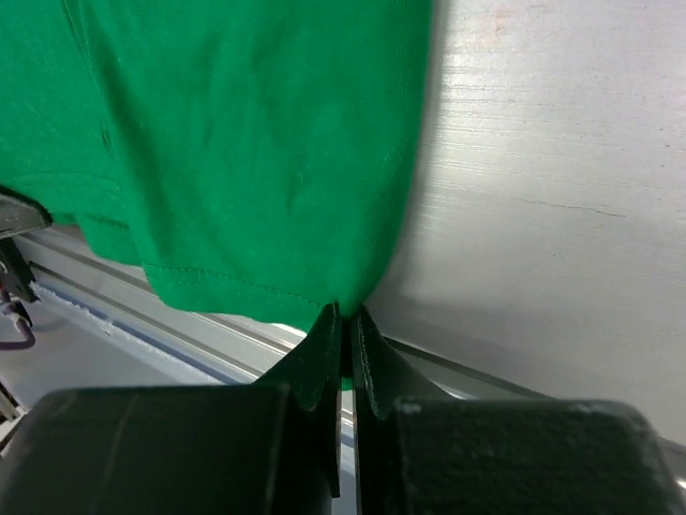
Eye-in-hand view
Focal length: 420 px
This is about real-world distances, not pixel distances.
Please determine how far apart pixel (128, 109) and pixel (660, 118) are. 5.9 inches
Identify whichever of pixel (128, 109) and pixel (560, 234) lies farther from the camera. pixel (128, 109)
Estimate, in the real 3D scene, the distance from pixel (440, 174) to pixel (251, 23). 2.4 inches
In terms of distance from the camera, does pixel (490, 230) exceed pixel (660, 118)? yes
